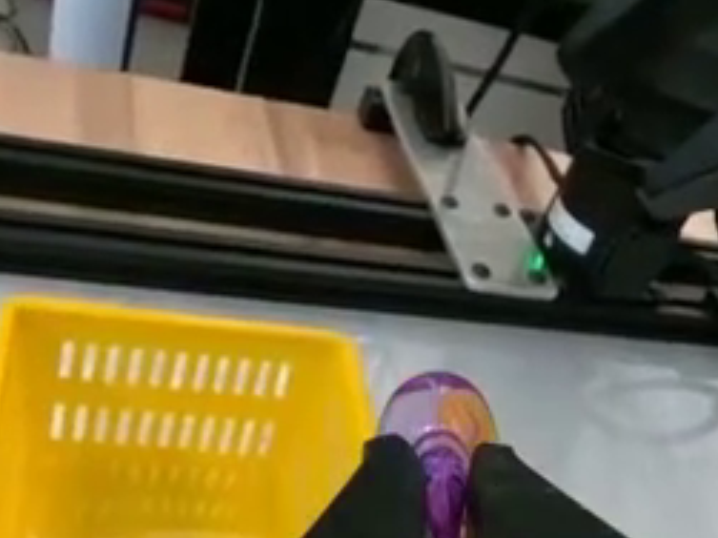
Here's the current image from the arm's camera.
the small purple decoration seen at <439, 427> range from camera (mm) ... 106
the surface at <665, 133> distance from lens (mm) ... 392
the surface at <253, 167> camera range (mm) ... 488
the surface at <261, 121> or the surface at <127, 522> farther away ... surface at <261, 121>
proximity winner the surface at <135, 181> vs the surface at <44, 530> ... surface at <44, 530>
